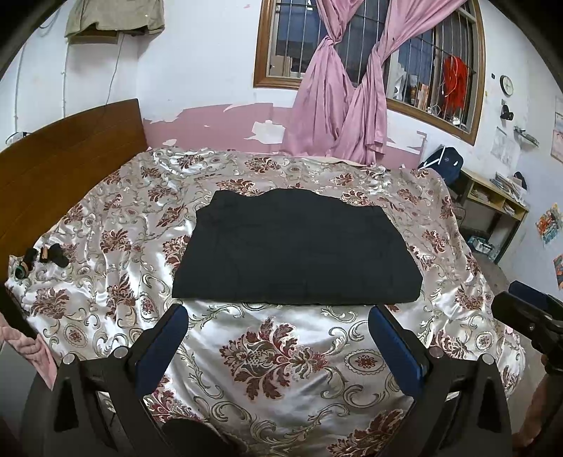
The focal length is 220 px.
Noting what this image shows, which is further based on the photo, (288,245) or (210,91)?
(210,91)

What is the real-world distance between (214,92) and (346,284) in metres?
1.441

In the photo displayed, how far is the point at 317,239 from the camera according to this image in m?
0.453

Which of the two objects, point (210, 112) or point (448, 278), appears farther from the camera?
point (210, 112)

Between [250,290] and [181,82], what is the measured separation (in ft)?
5.004

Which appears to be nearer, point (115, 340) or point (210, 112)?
point (115, 340)

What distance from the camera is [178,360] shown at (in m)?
0.345

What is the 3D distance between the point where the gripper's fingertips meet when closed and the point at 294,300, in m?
0.288

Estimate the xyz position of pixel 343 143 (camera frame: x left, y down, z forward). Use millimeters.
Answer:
(-431, -665, 1263)

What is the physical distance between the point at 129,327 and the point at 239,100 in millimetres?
1408

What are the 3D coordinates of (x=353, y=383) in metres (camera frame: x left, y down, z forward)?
(-0.132, 0.242, 0.307)

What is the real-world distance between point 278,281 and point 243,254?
87 mm

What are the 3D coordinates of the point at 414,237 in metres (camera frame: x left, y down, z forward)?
(-0.565, -0.033, 0.774)

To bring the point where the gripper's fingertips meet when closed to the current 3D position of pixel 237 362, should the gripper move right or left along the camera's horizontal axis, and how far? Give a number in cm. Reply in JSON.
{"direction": "left", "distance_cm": 7.5}

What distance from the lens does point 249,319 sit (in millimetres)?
425

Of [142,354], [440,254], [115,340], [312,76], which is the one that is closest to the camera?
[142,354]

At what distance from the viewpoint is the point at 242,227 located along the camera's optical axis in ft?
1.531

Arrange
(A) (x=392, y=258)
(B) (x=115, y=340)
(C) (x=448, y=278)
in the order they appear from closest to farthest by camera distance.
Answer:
(B) (x=115, y=340) → (A) (x=392, y=258) → (C) (x=448, y=278)

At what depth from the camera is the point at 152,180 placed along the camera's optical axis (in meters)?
1.020

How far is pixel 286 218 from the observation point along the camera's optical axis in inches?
19.05

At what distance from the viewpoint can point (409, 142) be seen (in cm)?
124.4

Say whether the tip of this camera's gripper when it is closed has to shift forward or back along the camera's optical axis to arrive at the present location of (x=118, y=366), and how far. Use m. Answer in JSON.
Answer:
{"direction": "back", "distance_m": 0.076}

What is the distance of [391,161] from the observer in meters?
1.348

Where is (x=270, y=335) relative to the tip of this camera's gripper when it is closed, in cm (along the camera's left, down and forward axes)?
(1.4, 14.1, 26.6)

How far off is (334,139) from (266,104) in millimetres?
498

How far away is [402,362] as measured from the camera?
2.75 inches

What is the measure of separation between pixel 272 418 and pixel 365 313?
0.920 ft
